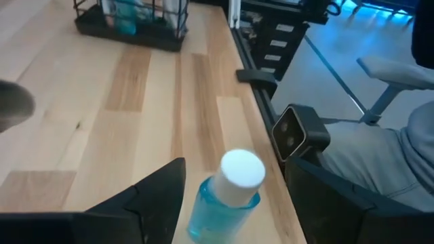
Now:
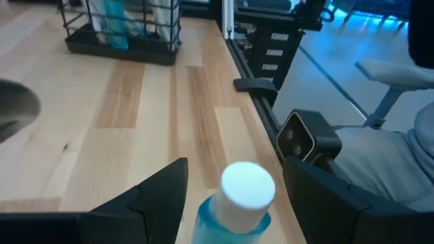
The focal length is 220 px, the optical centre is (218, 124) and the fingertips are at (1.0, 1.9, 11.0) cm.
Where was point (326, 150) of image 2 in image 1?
[316, 143]
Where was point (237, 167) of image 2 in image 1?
[234, 154]
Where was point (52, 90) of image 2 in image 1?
[62, 70]
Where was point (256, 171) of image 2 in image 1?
[251, 158]
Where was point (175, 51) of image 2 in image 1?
[182, 38]
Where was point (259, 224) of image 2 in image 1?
[250, 201]
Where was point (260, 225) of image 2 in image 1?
[251, 202]
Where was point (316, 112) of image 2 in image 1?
[310, 108]
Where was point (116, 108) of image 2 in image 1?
[124, 92]
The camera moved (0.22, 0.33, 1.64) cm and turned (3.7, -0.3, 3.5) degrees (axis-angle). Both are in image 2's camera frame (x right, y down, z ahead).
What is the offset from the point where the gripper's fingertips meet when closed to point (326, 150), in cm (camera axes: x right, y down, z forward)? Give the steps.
Same point in image 1: (316, 143)
Lens distortion: small
Without the rotation = (316, 143) rotated by (-3.7, 0.3, -3.5) degrees = (319, 151)
Shift in x = 319 − 326 = -7 px, too small to triangulate
Estimated depth ≈ 17.2 cm
Right of the camera = (x − centre x) × depth ÷ focal length = (326 − 218) × 17.2 ÷ 220 = 8.4 cm
Down from the camera = (y − centre y) × depth ÷ focal length = (150 − 124) × 17.2 ÷ 220 = 2.0 cm
From the fingertips = (right, down, depth) − fingertips = (8.4, 2.0, 17.2) − (1.0, 1.9, 11.0) = (7.4, 0.1, 6.2) cm
Between the fingers? no
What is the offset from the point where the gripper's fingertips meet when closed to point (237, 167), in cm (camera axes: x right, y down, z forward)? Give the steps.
Same point in image 1: (234, 154)
Lens distortion: small
Without the rotation = (234, 154) rotated by (-3.7, 0.3, -3.5) degrees = (238, 168)
Shift in x = 238 − 237 = 1 px, too small to triangulate
Estimated depth ≈ 9.2 cm
Right of the camera = (x − centre x) × depth ÷ focal length = (237 − 218) × 9.2 ÷ 220 = 0.8 cm
Down from the camera = (y − centre y) × depth ÷ focal length = (167 − 124) × 9.2 ÷ 220 = 1.8 cm
From the fingertips = (right, down, depth) − fingertips = (0.8, 1.8, 9.2) − (1.0, 1.9, 11.0) = (-0.2, -0.1, -1.8) cm
Between the fingers? yes
